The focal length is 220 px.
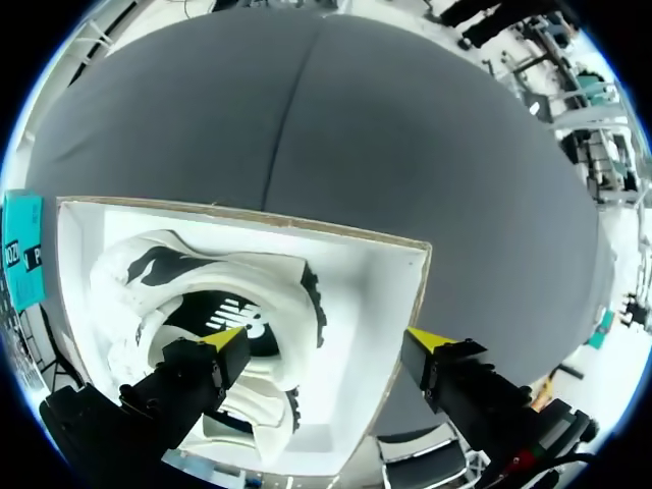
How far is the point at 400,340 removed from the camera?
130 mm

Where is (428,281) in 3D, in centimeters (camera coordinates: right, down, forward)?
(12.1, 3.8, 23.4)

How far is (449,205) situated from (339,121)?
16.0 centimetres

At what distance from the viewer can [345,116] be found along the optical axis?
20.2 cm

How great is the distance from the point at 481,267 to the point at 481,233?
0.154ft

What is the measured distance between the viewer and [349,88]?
0.197m

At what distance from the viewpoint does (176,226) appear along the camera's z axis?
19.7cm

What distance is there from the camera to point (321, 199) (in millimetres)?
211

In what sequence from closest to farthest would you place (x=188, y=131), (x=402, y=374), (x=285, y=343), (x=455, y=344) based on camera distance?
(x=455, y=344), (x=285, y=343), (x=188, y=131), (x=402, y=374)

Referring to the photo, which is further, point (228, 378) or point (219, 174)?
point (219, 174)

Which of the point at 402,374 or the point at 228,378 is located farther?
the point at 402,374

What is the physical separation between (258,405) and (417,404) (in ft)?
0.872

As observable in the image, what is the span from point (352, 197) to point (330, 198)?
0.076 ft

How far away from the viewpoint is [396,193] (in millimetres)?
218

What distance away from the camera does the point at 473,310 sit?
0.250 metres

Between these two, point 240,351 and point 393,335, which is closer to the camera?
point 240,351

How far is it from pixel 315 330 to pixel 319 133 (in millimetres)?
187

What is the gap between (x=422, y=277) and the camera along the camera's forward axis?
123 millimetres

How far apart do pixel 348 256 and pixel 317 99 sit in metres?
0.178

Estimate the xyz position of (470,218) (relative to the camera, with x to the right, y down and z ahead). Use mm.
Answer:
(185, -41, 232)

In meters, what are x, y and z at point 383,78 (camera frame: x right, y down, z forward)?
(0.070, -0.213, 0.199)

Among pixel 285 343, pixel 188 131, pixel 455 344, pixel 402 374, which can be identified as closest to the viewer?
pixel 455 344

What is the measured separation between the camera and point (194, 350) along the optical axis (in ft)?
0.207
